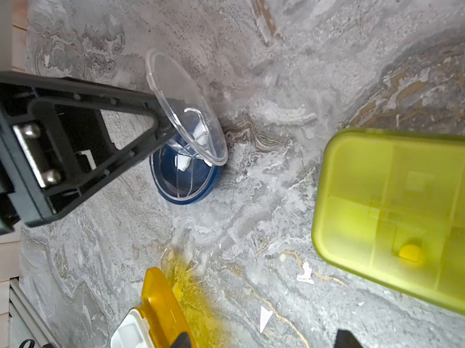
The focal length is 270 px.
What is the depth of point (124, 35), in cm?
29.4
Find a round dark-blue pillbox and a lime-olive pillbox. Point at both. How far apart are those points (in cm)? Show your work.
Round dark-blue pillbox: pixel (185, 176), depth ≈ 22.1 cm
Lime-olive pillbox: pixel (441, 222), depth ≈ 11.8 cm
Difference across the image ≈ 14.4 cm
Depth difference = 22.1 − 11.8 = 10.3 cm
Straight-line distance = √(difference across the image² + depth difference²) = √(14.4² + 10.3²) = 17.7 cm
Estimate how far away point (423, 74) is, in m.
0.139
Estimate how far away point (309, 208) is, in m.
0.177
